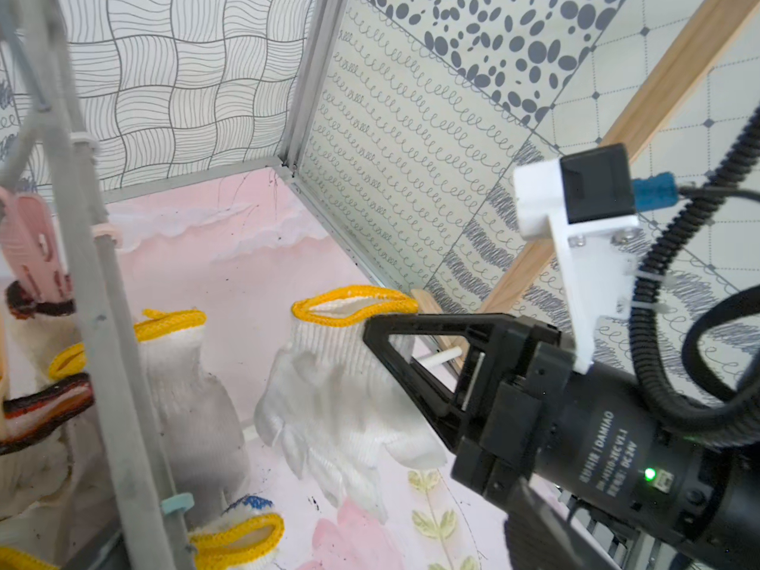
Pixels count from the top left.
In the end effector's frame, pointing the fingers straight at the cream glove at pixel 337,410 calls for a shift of 0.1 in to the right and 3.9 in down.
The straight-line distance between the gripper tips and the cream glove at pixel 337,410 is 6.7 in.
